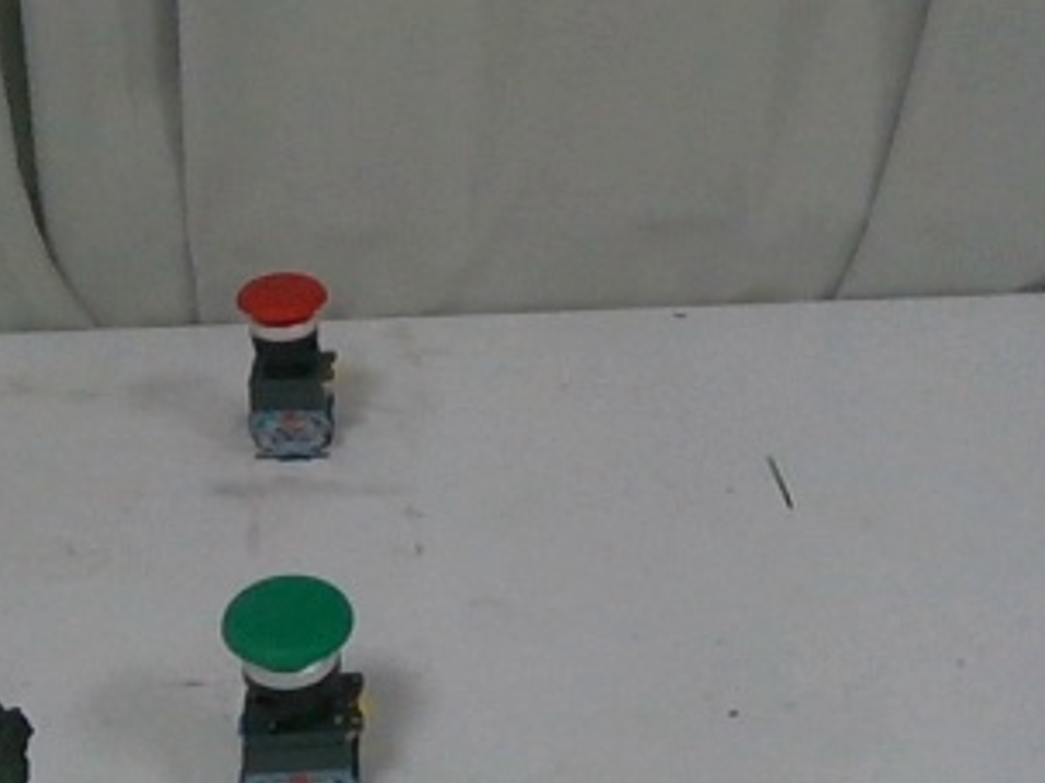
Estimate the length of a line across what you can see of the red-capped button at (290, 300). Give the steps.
Physical size ≈ 3.6 cm
Endpoints: (239, 300), (325, 300)
Size in the image = 325 - 239 = 86 px
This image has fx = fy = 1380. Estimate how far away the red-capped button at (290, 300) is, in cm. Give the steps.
Depth = focal length × physical size / size in the image = 1380 × 3.6 / 86 = 57.8 cm
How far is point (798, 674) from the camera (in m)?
0.48
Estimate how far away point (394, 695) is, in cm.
47.7
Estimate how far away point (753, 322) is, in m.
0.70
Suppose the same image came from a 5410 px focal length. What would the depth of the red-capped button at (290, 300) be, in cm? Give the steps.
Depth = focal length × physical size / size in the image = 5410 × 3.6 / 86 = 226.5 cm
